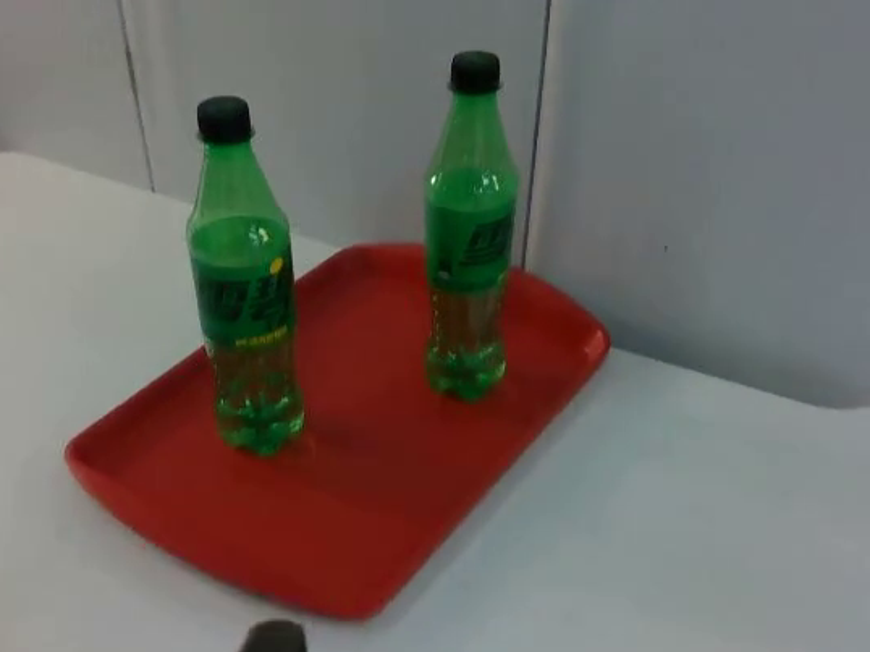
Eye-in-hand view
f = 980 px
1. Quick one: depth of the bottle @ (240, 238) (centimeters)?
About 57.0 centimeters.
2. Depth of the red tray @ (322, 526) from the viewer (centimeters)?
About 62.1 centimeters.
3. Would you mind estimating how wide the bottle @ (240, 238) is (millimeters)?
About 58 millimeters.
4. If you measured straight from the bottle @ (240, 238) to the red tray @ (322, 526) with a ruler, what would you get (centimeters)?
About 18.6 centimeters.
